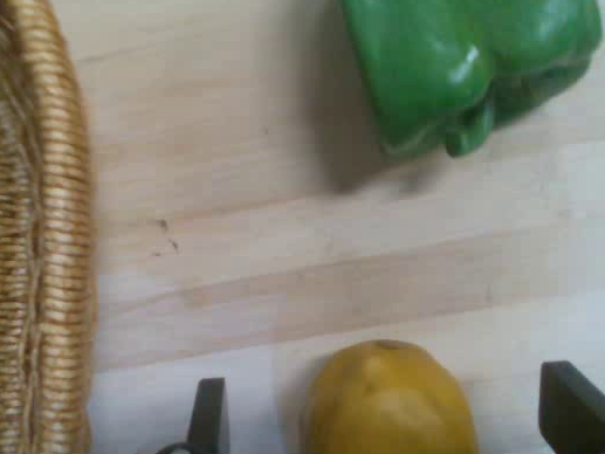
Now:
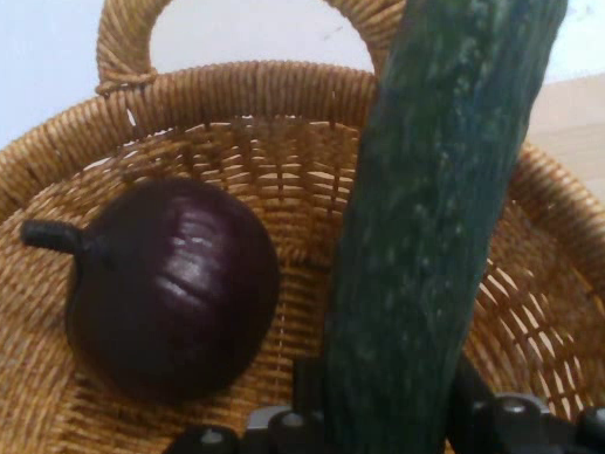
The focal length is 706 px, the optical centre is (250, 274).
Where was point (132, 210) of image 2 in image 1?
out of view
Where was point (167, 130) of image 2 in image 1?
out of view
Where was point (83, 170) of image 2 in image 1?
out of view
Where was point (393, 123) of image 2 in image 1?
out of view
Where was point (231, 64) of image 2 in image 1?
out of view
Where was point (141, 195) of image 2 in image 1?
out of view
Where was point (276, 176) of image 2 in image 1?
out of view
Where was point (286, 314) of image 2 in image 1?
out of view
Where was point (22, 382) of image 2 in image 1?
out of view
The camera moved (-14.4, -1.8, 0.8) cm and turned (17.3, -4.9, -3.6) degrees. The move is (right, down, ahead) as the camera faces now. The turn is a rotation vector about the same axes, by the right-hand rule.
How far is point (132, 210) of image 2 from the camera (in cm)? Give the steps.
Match in image 1: out of view, so can't triangulate
Depth ~ 22.9 cm
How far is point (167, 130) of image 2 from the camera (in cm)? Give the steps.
Match in image 1: out of view, so can't triangulate
Depth ~ 25.5 cm
